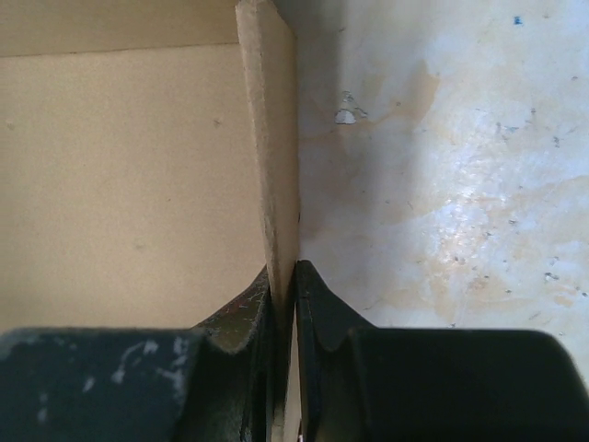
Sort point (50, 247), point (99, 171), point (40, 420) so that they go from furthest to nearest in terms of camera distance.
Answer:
point (50, 247) > point (99, 171) > point (40, 420)

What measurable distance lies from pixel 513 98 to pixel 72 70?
174 mm

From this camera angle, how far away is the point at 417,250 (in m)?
0.149

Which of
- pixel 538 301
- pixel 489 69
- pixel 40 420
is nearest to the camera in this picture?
pixel 40 420

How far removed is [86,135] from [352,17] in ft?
0.404

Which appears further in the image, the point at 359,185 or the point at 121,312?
the point at 121,312

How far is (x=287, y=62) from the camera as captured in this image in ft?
0.393

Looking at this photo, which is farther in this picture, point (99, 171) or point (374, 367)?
point (99, 171)

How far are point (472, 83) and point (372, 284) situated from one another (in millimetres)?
88

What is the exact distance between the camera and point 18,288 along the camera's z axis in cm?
20.0

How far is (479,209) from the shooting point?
0.138 meters

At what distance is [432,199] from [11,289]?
22.7 cm

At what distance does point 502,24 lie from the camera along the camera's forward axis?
0.389 feet

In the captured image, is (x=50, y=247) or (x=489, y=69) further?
(x=50, y=247)

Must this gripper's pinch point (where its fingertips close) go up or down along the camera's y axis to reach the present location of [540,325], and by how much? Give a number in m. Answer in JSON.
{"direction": "down", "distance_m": 0.022}

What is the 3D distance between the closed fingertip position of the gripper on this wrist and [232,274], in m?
0.034

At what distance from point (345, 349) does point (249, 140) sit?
0.387 feet

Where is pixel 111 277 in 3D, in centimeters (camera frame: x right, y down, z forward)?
(-9.5, 2.8, 18.6)

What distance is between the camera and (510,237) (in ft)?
0.456

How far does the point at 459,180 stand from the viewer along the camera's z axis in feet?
0.449

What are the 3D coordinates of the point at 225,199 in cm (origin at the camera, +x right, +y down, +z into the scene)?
(-3.0, -1.1, 15.8)

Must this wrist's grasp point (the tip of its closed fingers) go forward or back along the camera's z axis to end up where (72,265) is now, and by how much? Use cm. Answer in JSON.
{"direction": "forward", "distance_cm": 3.9}

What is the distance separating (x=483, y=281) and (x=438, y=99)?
0.075 metres

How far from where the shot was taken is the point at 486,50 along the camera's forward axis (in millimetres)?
122

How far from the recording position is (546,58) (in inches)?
4.67

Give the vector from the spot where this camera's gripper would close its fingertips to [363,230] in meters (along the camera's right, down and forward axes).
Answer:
(0.033, -0.017, 0.003)

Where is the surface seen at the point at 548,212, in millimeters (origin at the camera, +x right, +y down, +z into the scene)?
(95, -4, 133)
